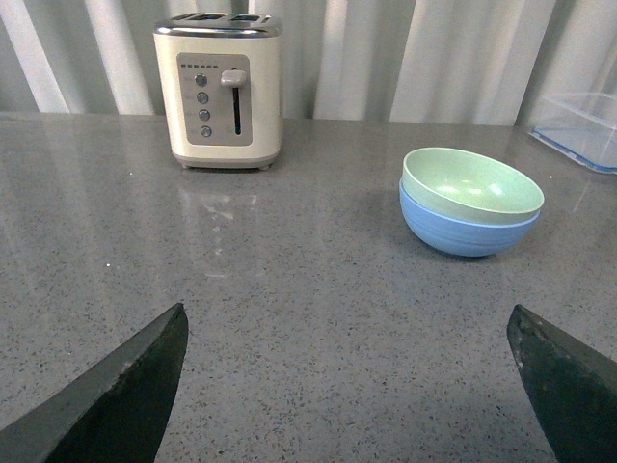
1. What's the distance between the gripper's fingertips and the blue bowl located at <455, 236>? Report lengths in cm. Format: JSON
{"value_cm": 27.9}
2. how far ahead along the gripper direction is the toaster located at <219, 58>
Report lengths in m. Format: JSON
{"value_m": 0.412}
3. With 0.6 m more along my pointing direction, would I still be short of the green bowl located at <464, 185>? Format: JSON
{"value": false}
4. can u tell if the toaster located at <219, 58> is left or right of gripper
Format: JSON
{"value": "left"}
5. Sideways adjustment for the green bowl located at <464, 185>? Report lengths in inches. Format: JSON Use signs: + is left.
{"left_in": -6.8}
